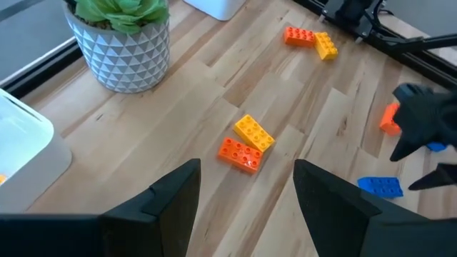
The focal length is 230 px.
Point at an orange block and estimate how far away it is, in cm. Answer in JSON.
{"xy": [237, 153], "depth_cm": 34.9}
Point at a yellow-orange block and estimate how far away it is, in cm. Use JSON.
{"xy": [248, 129], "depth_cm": 37.2}
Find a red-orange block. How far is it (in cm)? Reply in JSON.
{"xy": [389, 129], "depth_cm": 45.1}
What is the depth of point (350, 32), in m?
0.57
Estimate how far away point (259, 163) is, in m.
0.37
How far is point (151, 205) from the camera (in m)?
0.06
